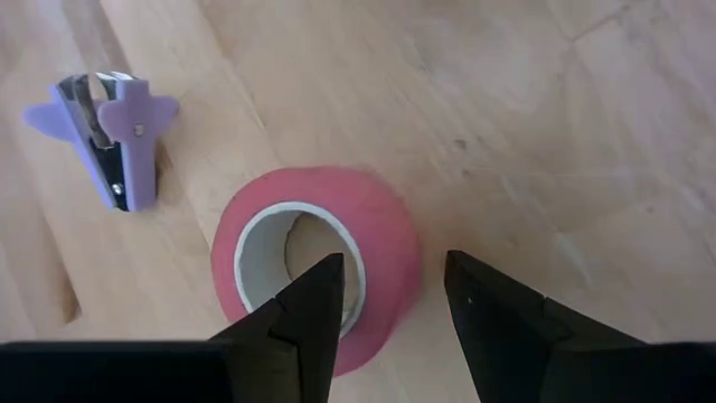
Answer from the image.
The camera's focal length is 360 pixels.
1. Suppose a detector swapped the horizontal pixel positions of the purple staple remover @ (113,138) and the pink tape roll @ (389,252), with x growing rightward. Would the x-value it gives the purple staple remover @ (113,138) be too large or too small?
Too large
2. From the camera's angle, does the pink tape roll @ (389,252) head right if it's pushed at the purple staple remover @ (113,138)?
No
